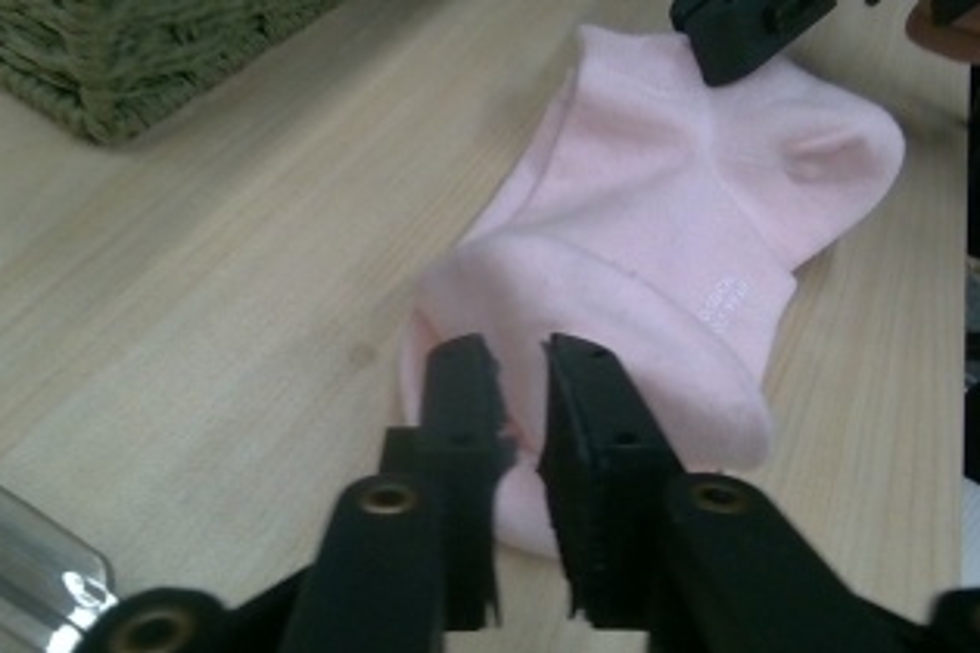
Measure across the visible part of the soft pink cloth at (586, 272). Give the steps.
True size ≈ 8.3 cm
Endpoints: (477, 222), (768, 358)
Size in pixels = √((768 - 477)² + (358 - 222)²) = 321 px
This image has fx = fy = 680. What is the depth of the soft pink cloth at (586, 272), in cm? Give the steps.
Distance = focal length × true size / size in pixels = 680 × 8.3 / 321 = 17.6 cm
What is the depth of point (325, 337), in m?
0.149
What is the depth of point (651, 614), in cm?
7.4
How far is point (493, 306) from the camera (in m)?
0.106
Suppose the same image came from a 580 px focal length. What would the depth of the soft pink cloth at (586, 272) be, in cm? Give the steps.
Distance = focal length × true size / size in pixels = 580 × 8.3 / 321 = 15.0 cm
